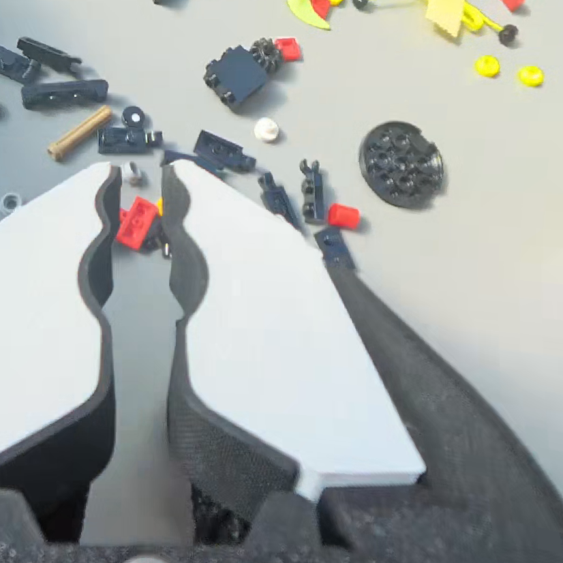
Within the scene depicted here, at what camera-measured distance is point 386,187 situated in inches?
8.29

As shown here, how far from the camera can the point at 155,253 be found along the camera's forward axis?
17.5 cm

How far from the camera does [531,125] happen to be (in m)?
0.247

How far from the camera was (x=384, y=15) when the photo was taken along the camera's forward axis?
228 millimetres

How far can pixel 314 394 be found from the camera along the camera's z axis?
78 millimetres

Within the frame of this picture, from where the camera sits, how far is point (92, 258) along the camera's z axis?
3.55 inches
